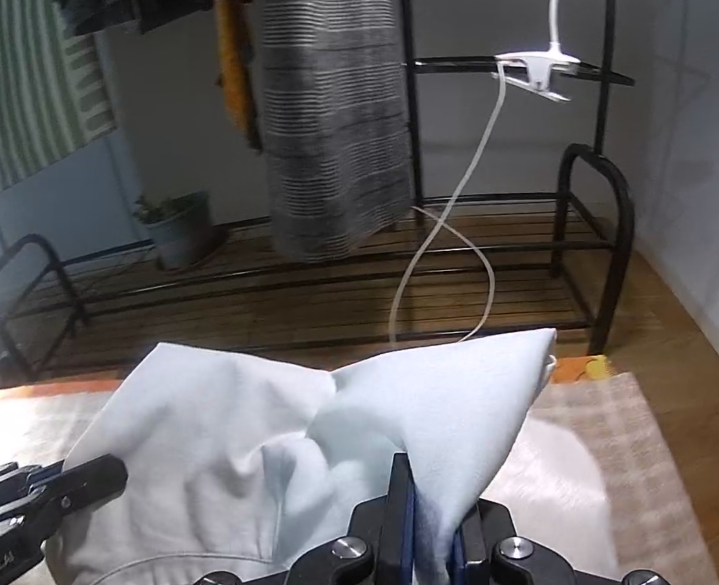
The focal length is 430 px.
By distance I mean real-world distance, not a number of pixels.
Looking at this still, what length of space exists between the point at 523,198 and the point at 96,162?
1398mm

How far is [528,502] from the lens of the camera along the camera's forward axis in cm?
19.9

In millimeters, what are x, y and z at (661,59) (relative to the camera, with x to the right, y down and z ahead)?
(768, -680, 812)

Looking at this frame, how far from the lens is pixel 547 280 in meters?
0.996

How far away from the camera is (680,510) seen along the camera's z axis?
8.53 inches

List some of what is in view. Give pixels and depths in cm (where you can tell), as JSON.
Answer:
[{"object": "clip lamp cord", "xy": [463, 181]}, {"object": "pale garment", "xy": [564, 462], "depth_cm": 22.2}, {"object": "white garment", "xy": [213, 427], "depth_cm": 19.3}, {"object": "black metal rack", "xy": [591, 234]}]

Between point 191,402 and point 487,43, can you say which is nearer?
point 191,402

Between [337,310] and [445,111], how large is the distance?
0.657 m

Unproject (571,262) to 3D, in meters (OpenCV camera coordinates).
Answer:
(0.558, -0.094, 1.032)

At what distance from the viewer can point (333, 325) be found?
979mm

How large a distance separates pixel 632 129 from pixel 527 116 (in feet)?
1.068

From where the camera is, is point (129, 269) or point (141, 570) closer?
point (141, 570)

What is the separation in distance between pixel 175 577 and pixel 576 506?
0.698ft

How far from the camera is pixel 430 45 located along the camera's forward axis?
103.4cm

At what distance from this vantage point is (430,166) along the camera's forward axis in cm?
125.2

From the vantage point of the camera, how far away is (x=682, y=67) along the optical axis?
0.729 metres

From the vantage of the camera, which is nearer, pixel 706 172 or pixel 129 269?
pixel 706 172

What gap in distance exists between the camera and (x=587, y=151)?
706 millimetres
